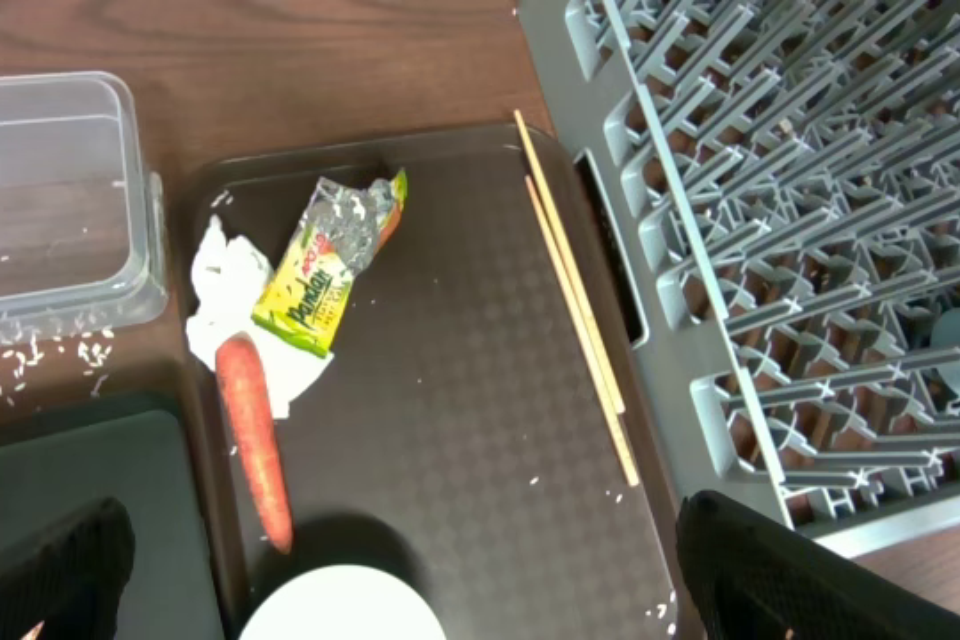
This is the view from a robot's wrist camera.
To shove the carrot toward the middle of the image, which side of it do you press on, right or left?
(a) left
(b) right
a
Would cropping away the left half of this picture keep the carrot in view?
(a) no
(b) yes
a
